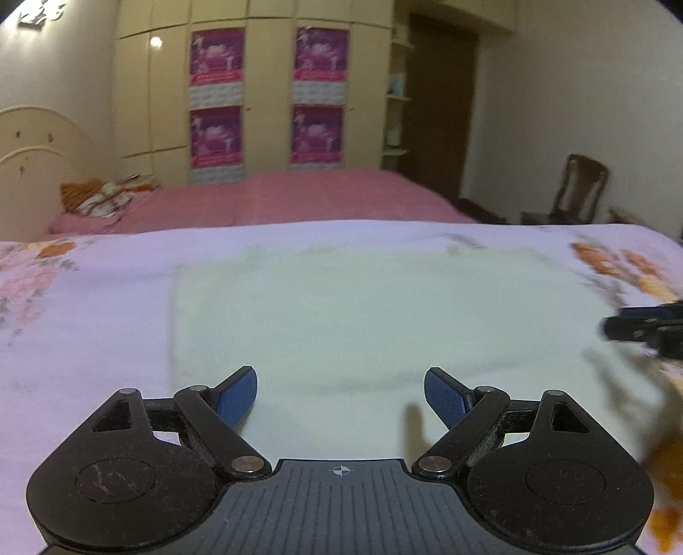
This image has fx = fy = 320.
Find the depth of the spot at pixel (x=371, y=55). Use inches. ~75.0 inches
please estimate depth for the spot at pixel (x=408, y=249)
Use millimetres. ~300 millimetres
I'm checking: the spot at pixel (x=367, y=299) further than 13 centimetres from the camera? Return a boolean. True
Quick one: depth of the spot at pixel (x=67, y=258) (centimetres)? ~23.6 centimetres
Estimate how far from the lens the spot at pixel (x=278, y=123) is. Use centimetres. ~205.3 centimetres
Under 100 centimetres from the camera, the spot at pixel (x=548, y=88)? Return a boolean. False
